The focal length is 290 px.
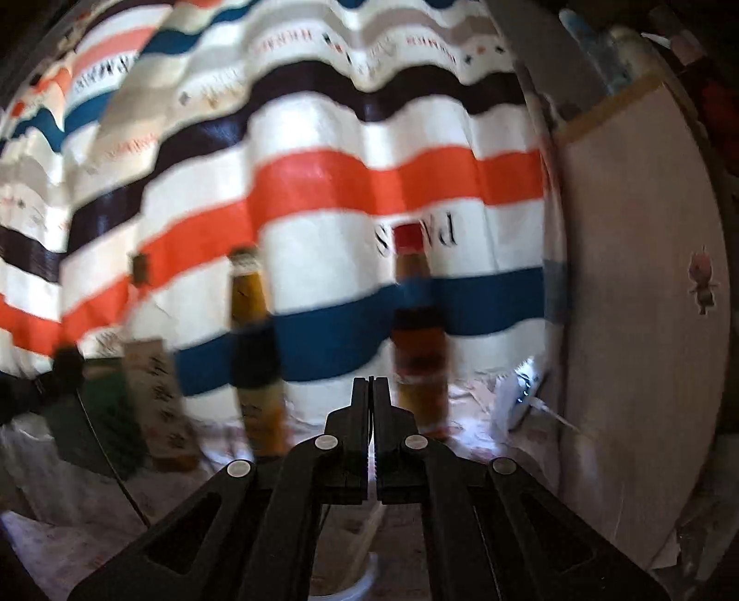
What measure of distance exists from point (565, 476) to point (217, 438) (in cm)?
46.0

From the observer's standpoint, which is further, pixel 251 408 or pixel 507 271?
pixel 507 271

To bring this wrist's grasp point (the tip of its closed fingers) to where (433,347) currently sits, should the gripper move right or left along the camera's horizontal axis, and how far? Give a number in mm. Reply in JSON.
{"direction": "right", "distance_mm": 68}

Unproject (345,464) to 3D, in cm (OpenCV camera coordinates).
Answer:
(-0.7, 4.3, 7.2)

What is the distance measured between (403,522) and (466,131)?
441 millimetres

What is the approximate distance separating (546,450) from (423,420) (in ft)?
0.519

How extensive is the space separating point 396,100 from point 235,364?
356 millimetres

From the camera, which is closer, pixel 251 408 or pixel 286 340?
pixel 286 340

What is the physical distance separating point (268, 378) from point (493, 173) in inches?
13.16

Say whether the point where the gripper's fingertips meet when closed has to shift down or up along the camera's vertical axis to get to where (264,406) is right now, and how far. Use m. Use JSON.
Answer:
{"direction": "down", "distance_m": 0.061}

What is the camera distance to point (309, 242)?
0.752ft

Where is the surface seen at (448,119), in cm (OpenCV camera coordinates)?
(8.7, -21.2, 25.1)

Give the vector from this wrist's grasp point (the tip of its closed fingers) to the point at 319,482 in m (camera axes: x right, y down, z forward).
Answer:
(-0.015, 0.009, -0.064)

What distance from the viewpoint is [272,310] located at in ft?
0.814

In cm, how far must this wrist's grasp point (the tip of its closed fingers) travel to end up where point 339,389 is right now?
12.1

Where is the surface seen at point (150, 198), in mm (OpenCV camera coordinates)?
(-268, -139, 250)

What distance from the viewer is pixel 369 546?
18.6cm

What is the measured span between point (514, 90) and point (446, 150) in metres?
0.144

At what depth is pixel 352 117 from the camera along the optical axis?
10.34 inches

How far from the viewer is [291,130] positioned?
0.217 m

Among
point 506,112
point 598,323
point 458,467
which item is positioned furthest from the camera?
point 506,112

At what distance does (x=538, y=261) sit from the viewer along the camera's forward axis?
27.6 cm

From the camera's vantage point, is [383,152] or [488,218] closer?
[488,218]

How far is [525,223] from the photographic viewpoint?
0.273 meters

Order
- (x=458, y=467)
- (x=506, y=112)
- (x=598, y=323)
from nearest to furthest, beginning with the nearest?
(x=458, y=467) → (x=598, y=323) → (x=506, y=112)

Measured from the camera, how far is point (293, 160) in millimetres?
220

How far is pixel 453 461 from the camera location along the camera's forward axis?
0.067 meters
